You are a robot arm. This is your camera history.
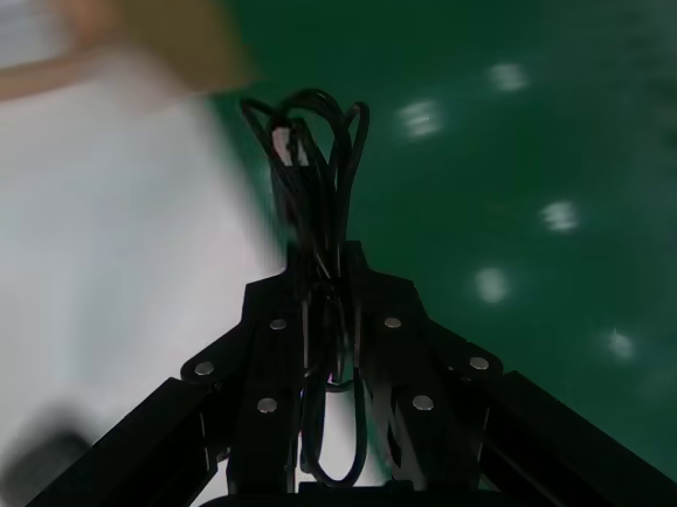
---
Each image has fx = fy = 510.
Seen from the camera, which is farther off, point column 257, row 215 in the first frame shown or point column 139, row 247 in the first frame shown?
point column 257, row 215 in the first frame shown

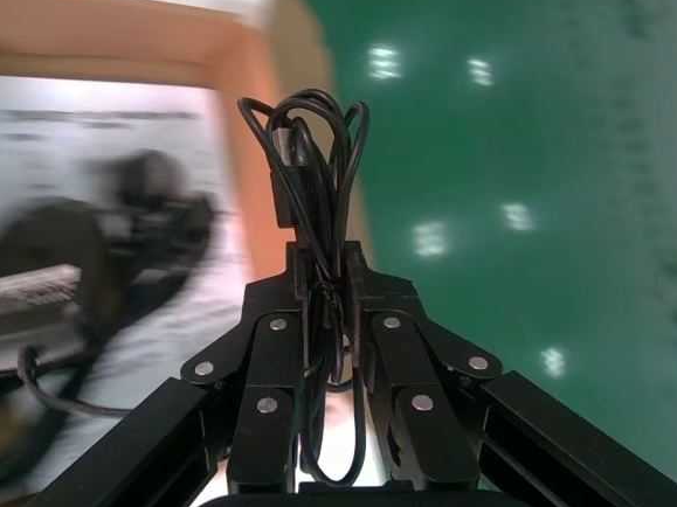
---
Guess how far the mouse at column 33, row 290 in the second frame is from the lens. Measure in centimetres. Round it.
24

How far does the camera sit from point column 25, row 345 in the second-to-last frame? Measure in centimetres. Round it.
31

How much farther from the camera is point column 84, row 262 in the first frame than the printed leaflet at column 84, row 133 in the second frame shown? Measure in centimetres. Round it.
6

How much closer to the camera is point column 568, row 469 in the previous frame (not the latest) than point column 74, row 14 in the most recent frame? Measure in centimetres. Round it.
17

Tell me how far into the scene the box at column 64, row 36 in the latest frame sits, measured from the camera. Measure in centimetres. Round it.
26

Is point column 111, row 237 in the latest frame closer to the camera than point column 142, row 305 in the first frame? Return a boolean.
True

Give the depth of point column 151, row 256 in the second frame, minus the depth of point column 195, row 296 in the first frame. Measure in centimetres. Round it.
-9

